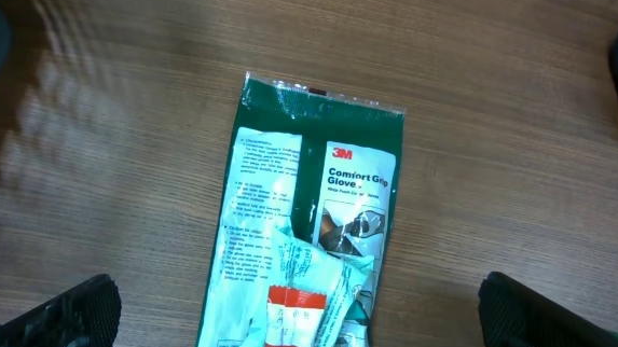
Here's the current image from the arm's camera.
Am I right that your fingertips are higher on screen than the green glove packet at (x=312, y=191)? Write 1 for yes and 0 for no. 0
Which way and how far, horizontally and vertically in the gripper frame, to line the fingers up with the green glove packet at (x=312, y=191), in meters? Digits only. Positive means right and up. (0.007, -0.060)
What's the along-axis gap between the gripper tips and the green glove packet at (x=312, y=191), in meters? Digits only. 0.163
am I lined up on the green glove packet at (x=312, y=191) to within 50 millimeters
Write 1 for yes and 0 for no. 0
